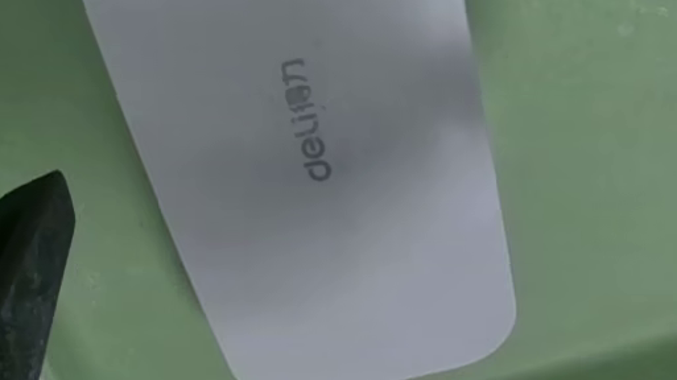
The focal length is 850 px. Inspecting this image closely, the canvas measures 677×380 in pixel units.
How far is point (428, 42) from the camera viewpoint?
143 millimetres

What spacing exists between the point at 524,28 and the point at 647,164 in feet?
0.139

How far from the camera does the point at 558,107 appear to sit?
182 mm

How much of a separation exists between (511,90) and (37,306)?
0.110m

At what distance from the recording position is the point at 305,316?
0.168 meters

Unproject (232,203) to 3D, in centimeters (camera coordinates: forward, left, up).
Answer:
(15.4, 1.9, -0.3)

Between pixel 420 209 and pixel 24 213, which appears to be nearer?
pixel 24 213

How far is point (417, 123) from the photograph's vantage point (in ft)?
0.488

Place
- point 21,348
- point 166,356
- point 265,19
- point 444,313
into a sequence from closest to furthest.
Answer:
1. point 21,348
2. point 265,19
3. point 444,313
4. point 166,356

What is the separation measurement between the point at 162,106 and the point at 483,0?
0.069 m

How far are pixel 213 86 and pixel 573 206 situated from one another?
0.295 feet

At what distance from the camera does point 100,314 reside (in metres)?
0.200

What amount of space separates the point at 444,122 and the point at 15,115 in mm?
92

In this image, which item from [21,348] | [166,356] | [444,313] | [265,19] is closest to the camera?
[21,348]

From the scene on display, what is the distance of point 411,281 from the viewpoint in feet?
0.541

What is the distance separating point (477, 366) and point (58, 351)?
102 mm

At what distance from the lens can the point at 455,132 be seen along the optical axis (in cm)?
15.0

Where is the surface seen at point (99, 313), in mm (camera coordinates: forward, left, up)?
(200, 57, -29)

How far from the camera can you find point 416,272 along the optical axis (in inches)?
6.44

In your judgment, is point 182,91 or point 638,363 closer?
point 182,91

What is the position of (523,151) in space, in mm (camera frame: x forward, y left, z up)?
(186, -40, 8)

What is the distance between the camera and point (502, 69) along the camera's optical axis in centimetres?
17.8

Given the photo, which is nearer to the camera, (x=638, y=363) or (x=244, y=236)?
(x=244, y=236)
